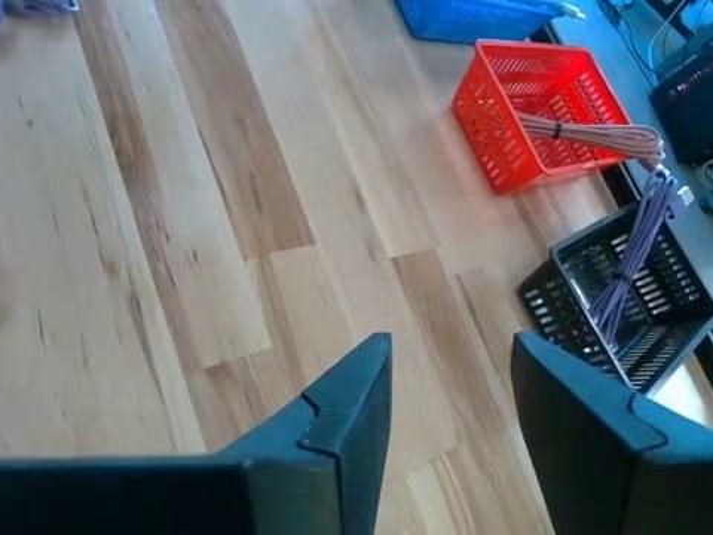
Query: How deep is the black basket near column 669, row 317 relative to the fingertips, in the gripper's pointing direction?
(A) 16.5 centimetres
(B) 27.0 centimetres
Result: B
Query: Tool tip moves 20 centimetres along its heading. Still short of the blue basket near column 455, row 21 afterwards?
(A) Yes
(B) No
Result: A
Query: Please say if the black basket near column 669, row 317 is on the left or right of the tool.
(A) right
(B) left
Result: A
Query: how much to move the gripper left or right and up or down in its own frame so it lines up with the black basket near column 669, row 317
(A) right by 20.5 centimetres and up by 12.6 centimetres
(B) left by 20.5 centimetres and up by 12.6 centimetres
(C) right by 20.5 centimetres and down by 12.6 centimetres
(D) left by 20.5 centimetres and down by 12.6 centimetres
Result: C
